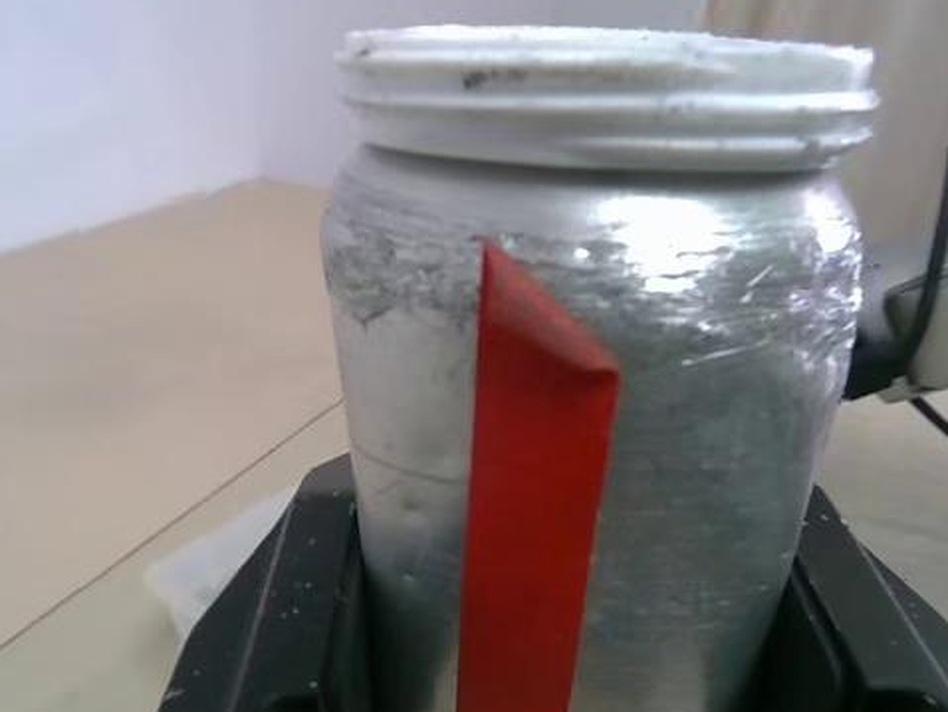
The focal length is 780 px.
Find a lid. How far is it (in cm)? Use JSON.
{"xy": [484, 94], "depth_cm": 5.4}
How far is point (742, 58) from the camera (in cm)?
5.3
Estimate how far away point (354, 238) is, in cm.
6.2
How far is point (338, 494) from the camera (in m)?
0.077
